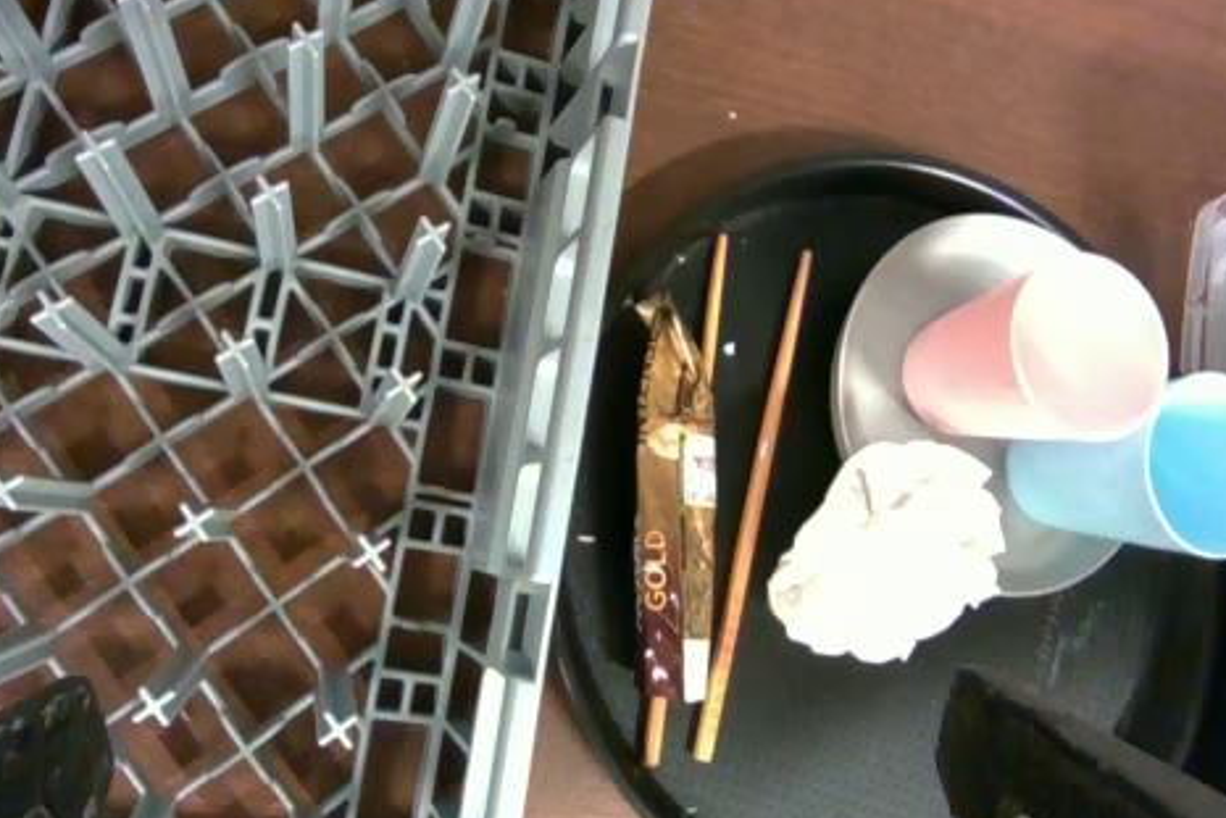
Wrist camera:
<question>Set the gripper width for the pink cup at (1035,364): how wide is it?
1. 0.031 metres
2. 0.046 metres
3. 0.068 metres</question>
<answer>3</answer>
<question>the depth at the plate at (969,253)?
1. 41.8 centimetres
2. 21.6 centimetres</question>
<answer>1</answer>
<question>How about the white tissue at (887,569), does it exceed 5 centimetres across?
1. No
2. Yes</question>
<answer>2</answer>
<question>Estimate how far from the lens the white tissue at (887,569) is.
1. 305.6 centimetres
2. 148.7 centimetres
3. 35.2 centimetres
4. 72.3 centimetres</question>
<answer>3</answer>
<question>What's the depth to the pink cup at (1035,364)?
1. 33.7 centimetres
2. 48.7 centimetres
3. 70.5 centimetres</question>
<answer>1</answer>
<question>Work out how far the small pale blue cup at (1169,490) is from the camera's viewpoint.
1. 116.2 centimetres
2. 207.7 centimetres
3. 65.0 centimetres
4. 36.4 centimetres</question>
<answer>4</answer>
